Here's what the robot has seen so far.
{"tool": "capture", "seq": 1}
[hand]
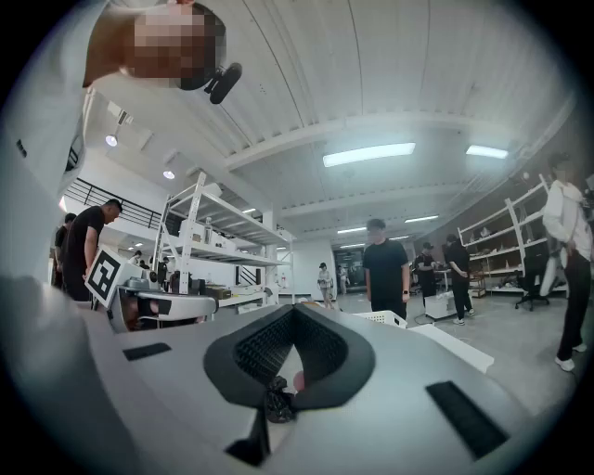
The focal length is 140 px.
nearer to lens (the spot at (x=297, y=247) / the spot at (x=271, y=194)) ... The spot at (x=271, y=194).
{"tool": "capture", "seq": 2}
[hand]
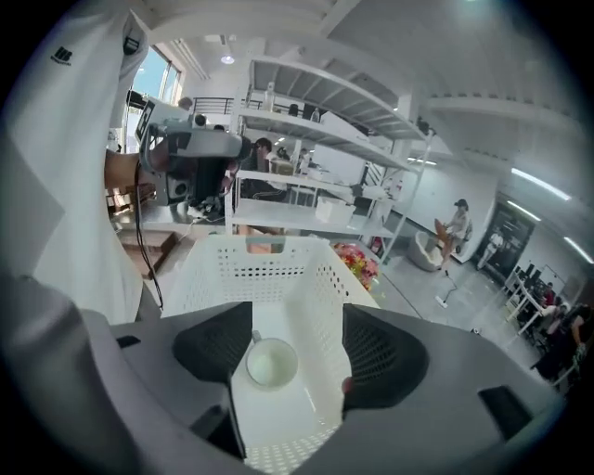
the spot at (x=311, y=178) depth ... 1.17 meters.
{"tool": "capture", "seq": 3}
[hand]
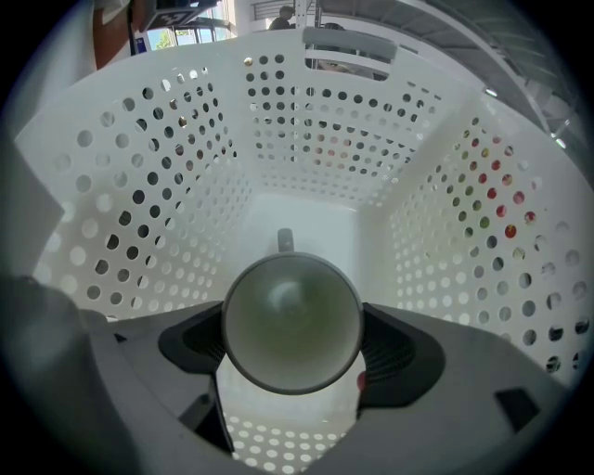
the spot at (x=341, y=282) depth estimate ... 0.08 meters.
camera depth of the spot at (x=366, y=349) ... 0.06 meters.
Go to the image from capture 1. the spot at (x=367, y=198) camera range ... 3.05 meters.
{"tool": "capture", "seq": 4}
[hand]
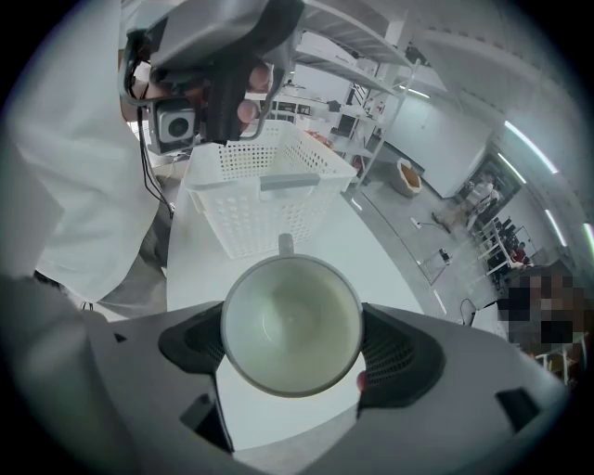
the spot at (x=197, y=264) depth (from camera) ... 0.29 meters.
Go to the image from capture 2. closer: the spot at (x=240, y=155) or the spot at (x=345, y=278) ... The spot at (x=240, y=155).
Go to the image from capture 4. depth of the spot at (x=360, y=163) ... 2.11 meters.
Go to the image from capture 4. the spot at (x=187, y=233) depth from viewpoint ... 0.32 meters.
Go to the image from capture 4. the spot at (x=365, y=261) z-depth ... 0.37 meters.
